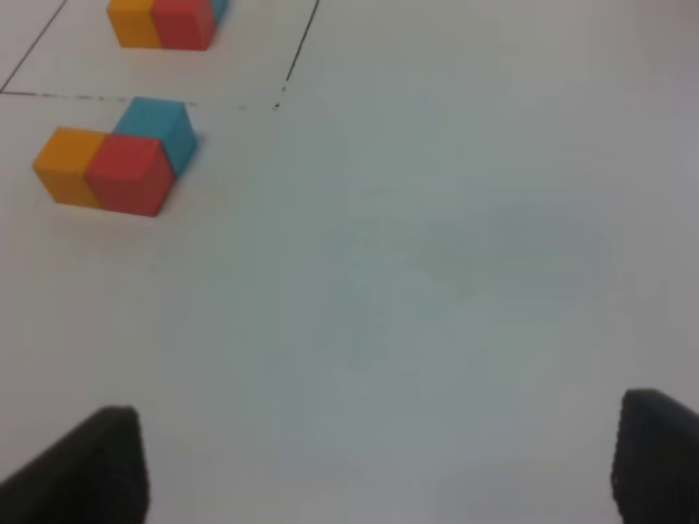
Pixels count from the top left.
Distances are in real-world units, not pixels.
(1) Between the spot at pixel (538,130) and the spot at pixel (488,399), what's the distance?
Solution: Roughly 22.3 cm in a straight line.
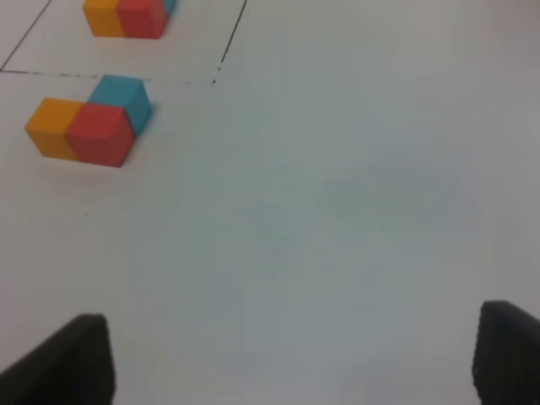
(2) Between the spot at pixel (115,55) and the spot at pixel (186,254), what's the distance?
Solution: Roughly 28.5 cm in a straight line.
